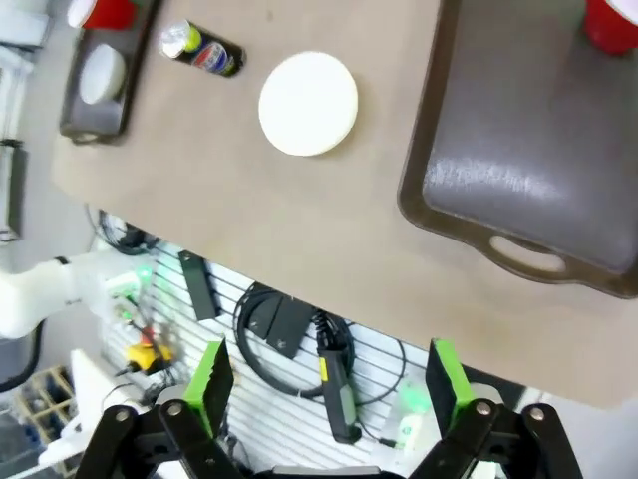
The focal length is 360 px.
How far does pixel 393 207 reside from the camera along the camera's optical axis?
1.257ft

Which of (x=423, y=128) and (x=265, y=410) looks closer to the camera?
(x=423, y=128)

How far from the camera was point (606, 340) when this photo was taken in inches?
11.73

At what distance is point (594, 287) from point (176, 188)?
554 mm

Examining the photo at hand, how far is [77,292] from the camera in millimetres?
661

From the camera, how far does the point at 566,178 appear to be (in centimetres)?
29.9

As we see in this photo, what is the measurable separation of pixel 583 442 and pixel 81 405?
1936 mm

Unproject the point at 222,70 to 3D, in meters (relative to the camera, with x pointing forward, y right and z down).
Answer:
(0.418, -0.131, -0.229)

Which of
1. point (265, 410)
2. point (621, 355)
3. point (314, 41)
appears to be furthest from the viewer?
point (265, 410)

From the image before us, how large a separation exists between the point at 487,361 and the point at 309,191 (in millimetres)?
283

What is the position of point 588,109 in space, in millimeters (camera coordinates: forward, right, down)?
(276, 266, -139)

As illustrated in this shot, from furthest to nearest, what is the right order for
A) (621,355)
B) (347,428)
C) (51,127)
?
(51,127) > (347,428) > (621,355)

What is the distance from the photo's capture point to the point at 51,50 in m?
2.327

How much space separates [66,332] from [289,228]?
3208mm

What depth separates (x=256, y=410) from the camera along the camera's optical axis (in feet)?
2.304

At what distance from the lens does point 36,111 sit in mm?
2510

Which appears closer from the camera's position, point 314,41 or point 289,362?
point 314,41

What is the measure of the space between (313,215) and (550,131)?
280 mm

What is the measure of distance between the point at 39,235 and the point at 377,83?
3546 mm

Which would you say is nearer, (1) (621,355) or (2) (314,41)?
(1) (621,355)

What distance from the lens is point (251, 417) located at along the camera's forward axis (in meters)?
0.712

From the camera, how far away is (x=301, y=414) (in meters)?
0.653

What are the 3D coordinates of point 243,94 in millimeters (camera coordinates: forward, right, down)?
(445, -107, -204)
